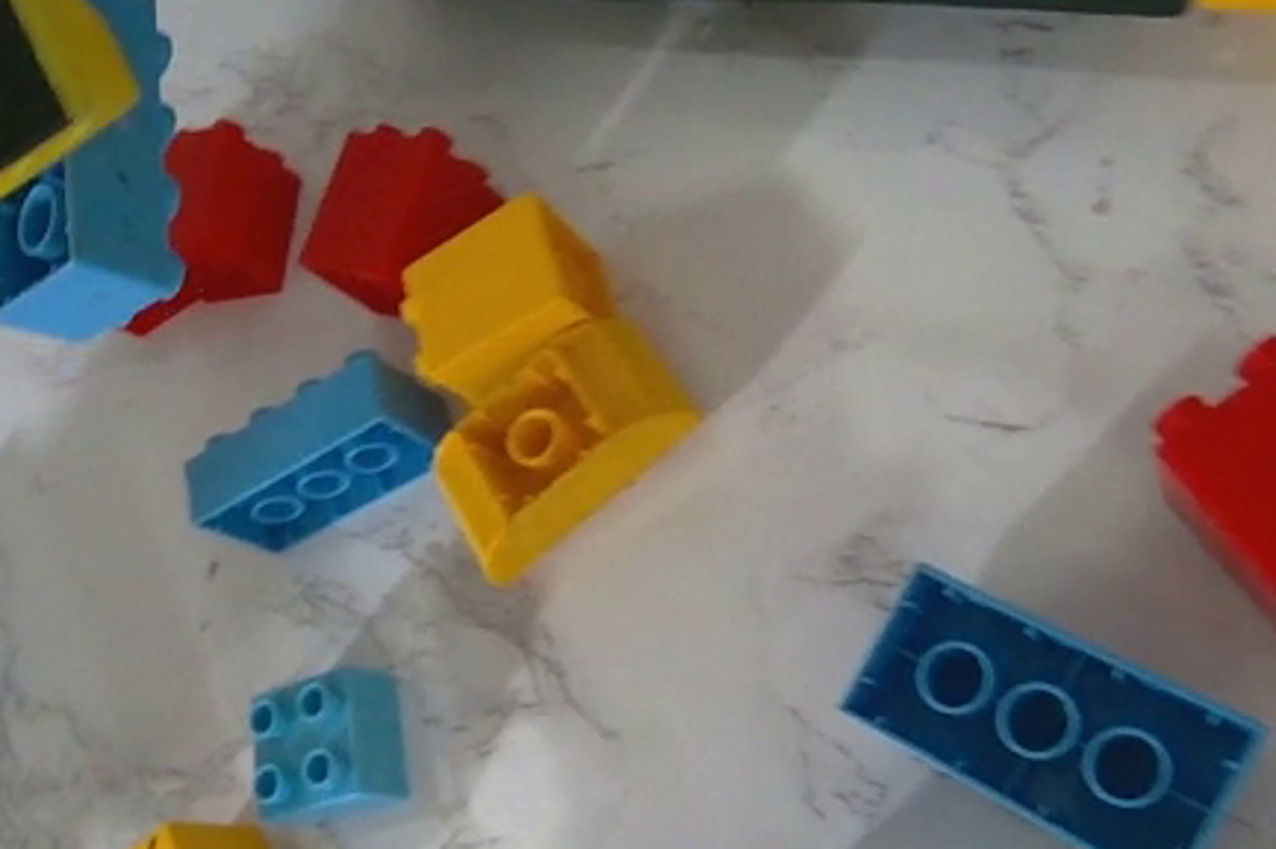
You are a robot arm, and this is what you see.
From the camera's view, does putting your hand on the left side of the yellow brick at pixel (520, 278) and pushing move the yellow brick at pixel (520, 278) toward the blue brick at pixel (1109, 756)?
yes
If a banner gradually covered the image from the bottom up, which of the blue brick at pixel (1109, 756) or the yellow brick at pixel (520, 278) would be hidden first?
the blue brick
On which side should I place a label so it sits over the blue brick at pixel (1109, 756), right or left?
right
